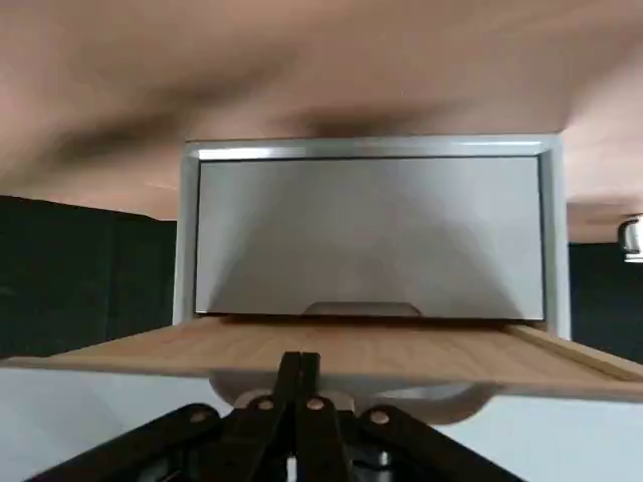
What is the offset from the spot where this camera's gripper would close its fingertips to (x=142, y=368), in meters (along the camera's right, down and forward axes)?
(-0.066, -0.001, 0.002)

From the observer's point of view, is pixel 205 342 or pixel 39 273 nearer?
pixel 205 342

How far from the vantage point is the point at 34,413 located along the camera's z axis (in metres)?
0.160

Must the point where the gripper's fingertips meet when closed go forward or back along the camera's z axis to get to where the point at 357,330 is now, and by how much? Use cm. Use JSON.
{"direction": "forward", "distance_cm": 14.1}

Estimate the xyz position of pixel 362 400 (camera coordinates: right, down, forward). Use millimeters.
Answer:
(15, 61, 153)

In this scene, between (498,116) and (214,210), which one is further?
(214,210)

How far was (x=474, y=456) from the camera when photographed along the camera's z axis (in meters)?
0.086

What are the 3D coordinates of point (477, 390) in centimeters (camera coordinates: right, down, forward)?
(5.7, 5.3, 14.2)

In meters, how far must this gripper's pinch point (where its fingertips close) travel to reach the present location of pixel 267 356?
0.036

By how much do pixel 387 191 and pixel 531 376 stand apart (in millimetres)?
231

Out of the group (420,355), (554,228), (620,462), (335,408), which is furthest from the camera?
(554,228)

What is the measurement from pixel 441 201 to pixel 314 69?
0.174 m

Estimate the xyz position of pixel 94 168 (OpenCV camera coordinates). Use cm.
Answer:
(-27.2, -9.4, 46.1)

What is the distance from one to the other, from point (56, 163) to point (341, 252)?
0.349m

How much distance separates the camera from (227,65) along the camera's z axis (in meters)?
0.237

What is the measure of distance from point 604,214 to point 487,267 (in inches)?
22.21

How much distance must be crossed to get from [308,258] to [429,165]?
14.1 cm

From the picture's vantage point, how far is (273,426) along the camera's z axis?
100mm

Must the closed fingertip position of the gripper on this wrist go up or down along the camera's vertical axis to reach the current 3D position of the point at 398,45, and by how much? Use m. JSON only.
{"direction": "up", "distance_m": 0.162}

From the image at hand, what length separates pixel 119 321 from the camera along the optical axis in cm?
81.0

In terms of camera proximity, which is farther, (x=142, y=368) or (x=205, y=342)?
(x=205, y=342)

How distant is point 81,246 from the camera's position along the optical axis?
2.502 feet

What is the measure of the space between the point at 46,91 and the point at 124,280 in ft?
2.014

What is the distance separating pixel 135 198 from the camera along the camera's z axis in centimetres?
63.8

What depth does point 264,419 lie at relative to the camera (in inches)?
4.01

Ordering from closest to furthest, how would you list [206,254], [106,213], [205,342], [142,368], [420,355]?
[142,368], [420,355], [205,342], [206,254], [106,213]

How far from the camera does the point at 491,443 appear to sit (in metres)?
0.134
